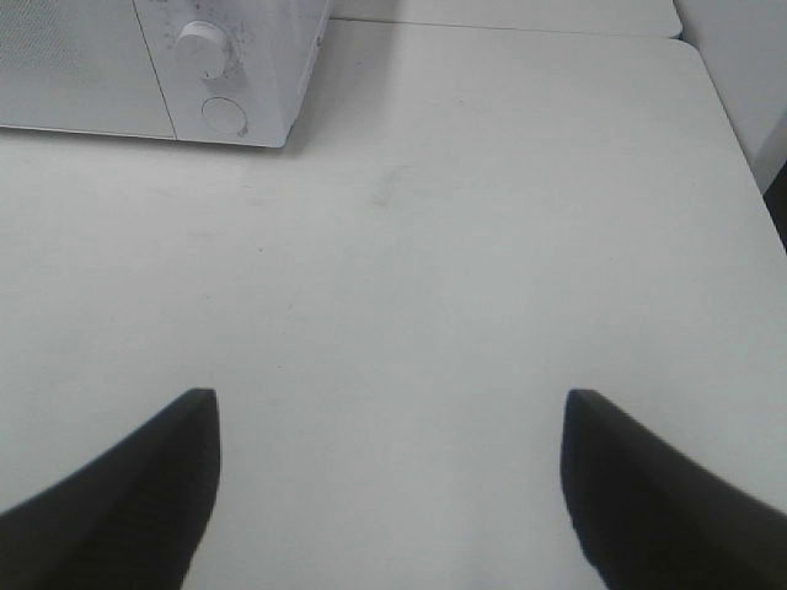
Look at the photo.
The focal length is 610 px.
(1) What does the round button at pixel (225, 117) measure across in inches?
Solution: roughly 1.3 inches
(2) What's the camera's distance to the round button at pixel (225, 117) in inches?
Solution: Somewhere near 19.7 inches.
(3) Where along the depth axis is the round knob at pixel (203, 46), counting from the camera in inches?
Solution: The depth is 17.0 inches.
